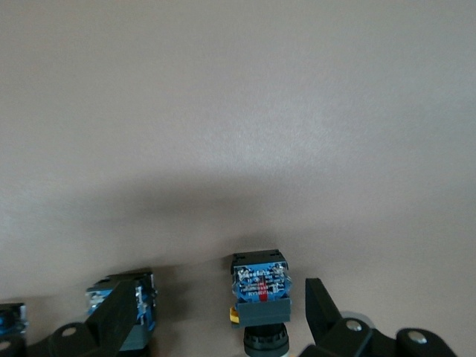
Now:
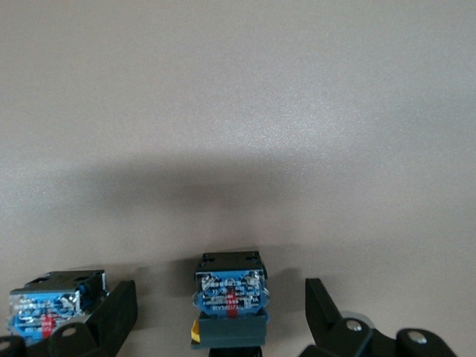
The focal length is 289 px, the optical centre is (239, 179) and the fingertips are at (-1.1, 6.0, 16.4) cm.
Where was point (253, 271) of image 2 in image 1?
[278, 263]
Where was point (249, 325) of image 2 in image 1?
[277, 306]
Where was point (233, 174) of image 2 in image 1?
[255, 188]
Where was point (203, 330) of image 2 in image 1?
[241, 312]
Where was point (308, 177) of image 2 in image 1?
[314, 188]
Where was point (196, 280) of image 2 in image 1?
[234, 273]
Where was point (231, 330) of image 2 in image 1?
[263, 311]
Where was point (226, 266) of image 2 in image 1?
[256, 261]
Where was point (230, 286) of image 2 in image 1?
[261, 276]
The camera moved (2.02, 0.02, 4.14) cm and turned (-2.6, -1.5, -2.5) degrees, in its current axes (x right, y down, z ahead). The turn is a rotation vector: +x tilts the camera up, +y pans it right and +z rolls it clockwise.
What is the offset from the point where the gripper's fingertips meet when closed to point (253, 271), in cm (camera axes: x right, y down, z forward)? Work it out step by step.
Same point in image 1: (278, 263)
Lens distortion: small
Corrected for the turn = (278, 263) rotated by (2.6, 1.5, 2.5) degrees = (282, 251)
Parallax in x = 282 - 253 = 29 px
Pixels from centre = 282 - 239 = 43 px
Depth = (focal length * move right - pixels from centre * move ahead) / parallax = (289 * 2.02 - 43 * 4.14) / 29 = (583.78 - 178.02) / 29 = 405.76 / 29 = 14.0 cm
Right of the camera = (x - centre x) * depth / focal length = (253 - 239) * 14.0 / 289 = 0.7 cm
Down from the camera = (y - centre y) * depth / focal length = (271 - 179) * 14.0 / 289 = 4.5 cm
Offset = (right, down, depth) - fingertips = (0.7, 4.5, 14.0) - (-1.1, 6.0, 16.4) = (1.8, -1.5, -2.4) cm
Between the fingers? maybe
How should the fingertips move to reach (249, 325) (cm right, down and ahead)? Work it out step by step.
Same point in image 1: (277, 306)
Lens distortion: small
Corrected for the turn = (277, 306) rotated by (2.6, 1.5, 2.5) degrees = (279, 293)
Parallax in y = 293 - 325 = -32 px
Pixels from centre = 293 - 179 = 114 px
Depth = (focal length * move down - pixels from centre * move ahead) / parallax = (289 * 0.02 - 114 * 4.14) / (-32) = (5.78 - 471.96) / (-32) = -466.18 / (-32) = 14.6 cm
Right of the camera = (x - centre x) * depth / focal length = (249 - 239) * 14.6 / 289 = 0.5 cm
Down from the camera = (y - centre y) * depth / focal length = (325 - 179) * 14.6 / 289 = 7.4 cm
Offset = (right, down, depth) - fingertips = (0.5, 7.4, 14.6) - (-1.1, 6.0, 16.4) = (1.6, 1.4, -1.8) cm
Between the fingers? maybe
